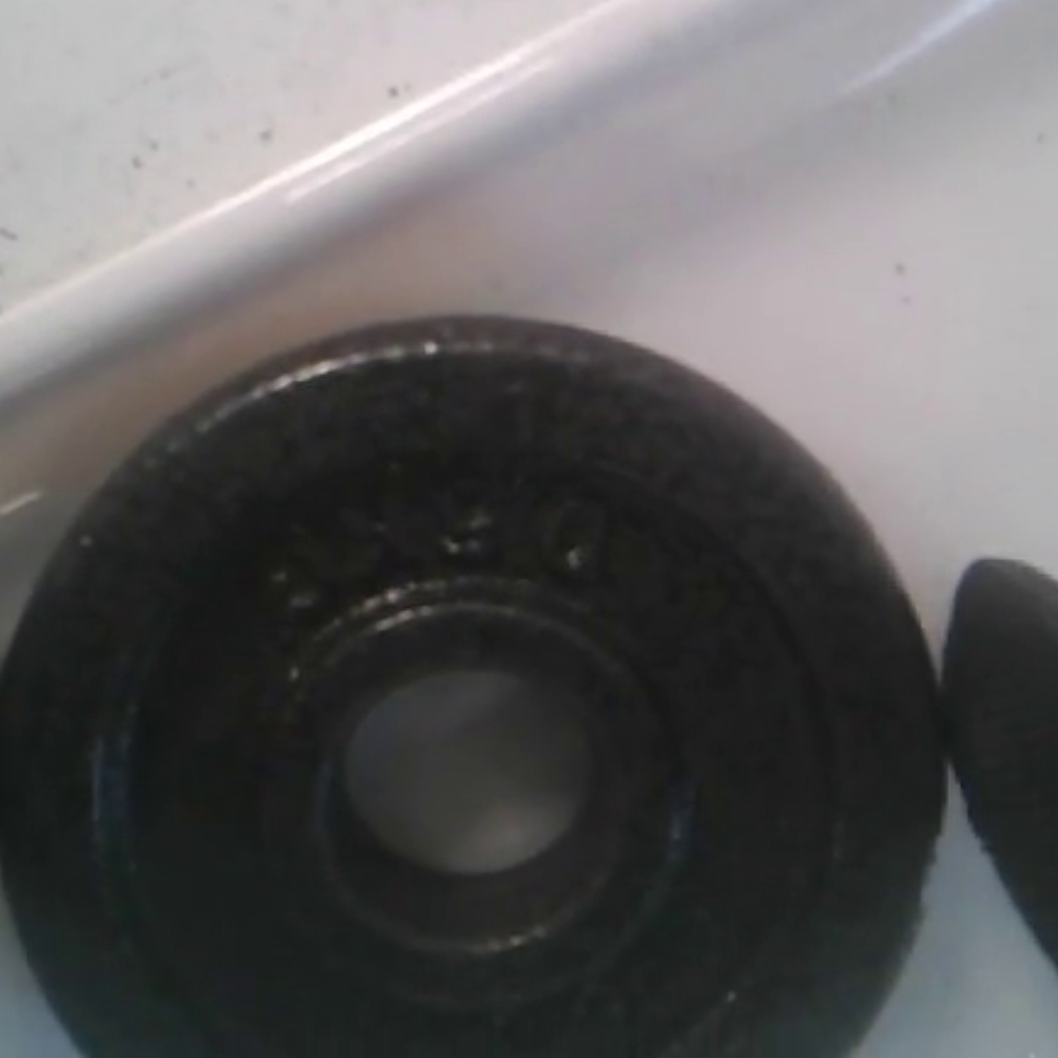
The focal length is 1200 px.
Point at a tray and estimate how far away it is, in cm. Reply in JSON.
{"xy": [888, 164], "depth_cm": 12.3}
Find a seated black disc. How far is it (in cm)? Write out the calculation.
Location: (536, 502)
Edges: (1, 687), (934, 687)
Apparent span = 934 - 1 = 933 px
Real span ≈ 7.9 cm
Distance from the camera = focal length · real span / apparent span = 1200 · 7.9 / 933 = 10.2 cm
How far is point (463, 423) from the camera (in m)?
0.10
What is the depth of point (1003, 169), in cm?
12.3
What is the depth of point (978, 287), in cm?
12.4
